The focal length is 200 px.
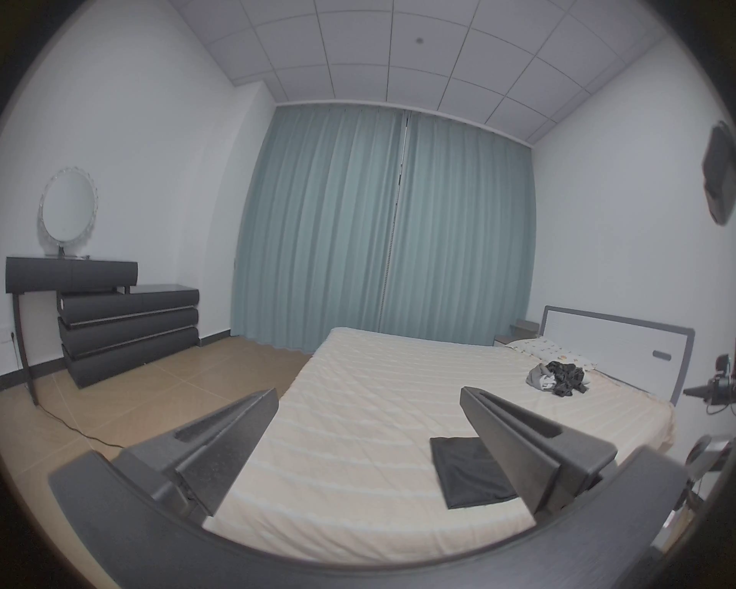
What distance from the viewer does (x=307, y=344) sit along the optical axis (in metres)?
2.010

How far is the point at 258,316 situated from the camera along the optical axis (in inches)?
79.33

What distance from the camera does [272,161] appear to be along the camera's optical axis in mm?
1886

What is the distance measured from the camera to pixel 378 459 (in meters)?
0.376

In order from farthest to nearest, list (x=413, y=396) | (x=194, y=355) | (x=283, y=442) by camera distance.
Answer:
(x=194, y=355), (x=413, y=396), (x=283, y=442)

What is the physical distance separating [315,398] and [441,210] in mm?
1974

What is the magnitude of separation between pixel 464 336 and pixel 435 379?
1269mm

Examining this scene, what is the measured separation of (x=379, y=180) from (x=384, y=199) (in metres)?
0.224

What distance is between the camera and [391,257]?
191.0 centimetres

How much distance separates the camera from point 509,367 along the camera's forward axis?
108.2cm

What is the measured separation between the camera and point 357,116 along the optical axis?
1.818m

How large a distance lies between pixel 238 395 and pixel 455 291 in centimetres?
203.8

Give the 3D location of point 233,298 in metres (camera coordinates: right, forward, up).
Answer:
(-1.500, 2.006, -0.042)

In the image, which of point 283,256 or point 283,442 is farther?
point 283,256

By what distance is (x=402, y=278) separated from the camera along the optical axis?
1.922 metres

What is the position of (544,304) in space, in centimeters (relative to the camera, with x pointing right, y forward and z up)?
(185.0, 163.8, -10.2)

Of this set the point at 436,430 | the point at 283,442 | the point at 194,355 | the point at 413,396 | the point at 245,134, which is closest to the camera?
the point at 283,442

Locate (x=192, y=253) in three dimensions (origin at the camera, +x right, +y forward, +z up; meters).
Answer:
(-1.659, 1.505, 0.393)

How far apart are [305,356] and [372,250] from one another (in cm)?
126.1

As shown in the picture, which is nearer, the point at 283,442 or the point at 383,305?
the point at 283,442

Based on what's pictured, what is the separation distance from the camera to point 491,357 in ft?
4.148

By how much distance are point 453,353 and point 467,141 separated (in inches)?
90.71

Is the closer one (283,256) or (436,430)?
(436,430)
